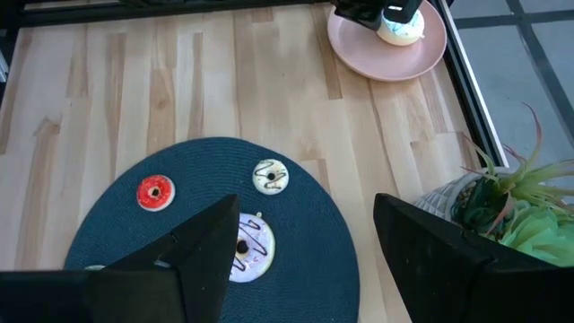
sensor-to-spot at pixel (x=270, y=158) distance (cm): 42.3
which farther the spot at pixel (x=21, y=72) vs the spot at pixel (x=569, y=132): spot at pixel (x=569, y=132)
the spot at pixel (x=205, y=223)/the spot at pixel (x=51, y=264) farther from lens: spot at pixel (x=51, y=264)
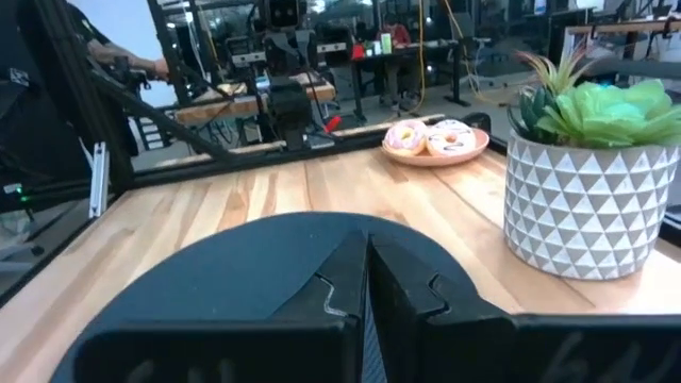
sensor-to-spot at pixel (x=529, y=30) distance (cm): 413.5
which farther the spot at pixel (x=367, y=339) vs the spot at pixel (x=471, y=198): spot at pixel (x=471, y=198)
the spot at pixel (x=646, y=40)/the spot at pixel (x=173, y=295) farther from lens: spot at pixel (x=646, y=40)
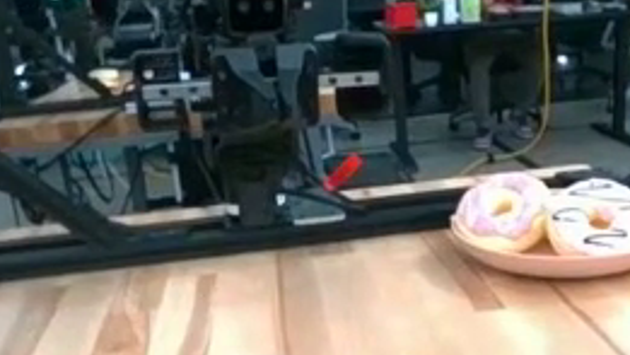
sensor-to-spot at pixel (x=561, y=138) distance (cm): 469.6
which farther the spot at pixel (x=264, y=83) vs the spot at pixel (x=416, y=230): spot at pixel (x=416, y=230)
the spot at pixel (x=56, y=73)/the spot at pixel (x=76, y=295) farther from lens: spot at pixel (x=56, y=73)
